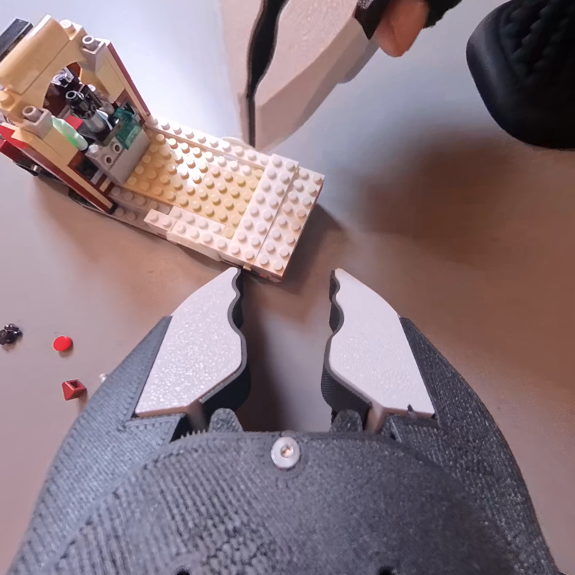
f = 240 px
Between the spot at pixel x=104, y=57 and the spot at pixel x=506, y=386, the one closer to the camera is the spot at pixel x=104, y=57.
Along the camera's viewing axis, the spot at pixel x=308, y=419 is 128 mm out.
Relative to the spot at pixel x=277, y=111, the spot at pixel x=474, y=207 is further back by 64 mm.
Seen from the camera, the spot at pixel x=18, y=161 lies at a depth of 133 mm.
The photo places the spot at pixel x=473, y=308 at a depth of 143 mm.
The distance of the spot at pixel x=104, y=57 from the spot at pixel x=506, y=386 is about 257 mm.
